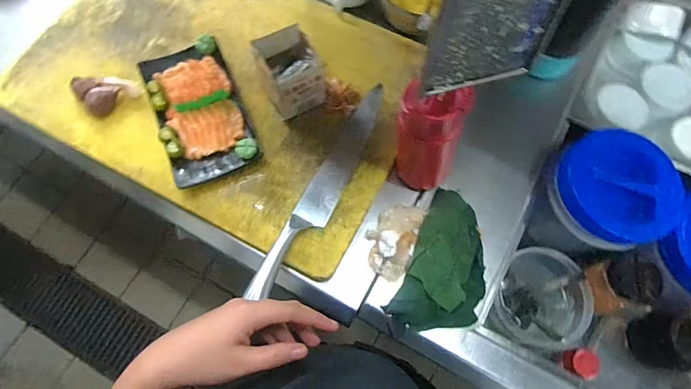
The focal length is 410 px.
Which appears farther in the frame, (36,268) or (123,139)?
(36,268)

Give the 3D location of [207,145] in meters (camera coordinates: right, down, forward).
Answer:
(-0.189, -0.067, 0.557)

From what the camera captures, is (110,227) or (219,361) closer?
(219,361)

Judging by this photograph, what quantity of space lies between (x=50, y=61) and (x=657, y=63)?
0.976 metres

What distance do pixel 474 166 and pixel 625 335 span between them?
392mm

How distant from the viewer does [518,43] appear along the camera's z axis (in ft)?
1.118

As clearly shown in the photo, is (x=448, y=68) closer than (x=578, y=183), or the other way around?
(x=448, y=68)

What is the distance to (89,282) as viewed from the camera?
1458 millimetres

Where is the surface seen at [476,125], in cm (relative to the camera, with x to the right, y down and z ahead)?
(21.4, -11.3, 66.4)

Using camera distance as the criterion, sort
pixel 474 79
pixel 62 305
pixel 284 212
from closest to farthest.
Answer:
pixel 474 79 < pixel 284 212 < pixel 62 305

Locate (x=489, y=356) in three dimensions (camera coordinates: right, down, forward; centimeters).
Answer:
(17.8, 19.9, 50.4)

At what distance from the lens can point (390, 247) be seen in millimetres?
520

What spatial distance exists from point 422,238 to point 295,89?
0.258 m

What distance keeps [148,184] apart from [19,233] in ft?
4.450

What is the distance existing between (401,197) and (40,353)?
1.479 metres

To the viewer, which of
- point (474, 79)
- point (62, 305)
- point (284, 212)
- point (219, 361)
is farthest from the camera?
point (62, 305)

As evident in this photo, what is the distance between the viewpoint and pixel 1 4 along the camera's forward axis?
2.285ft

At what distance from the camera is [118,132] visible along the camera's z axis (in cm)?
59.5

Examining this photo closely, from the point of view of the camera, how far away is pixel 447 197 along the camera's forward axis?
1.792 ft

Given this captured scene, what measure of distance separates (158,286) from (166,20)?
104.8 centimetres

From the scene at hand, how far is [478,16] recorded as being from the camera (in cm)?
29.9

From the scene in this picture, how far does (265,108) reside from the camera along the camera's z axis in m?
0.599

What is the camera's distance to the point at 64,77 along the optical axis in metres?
0.621
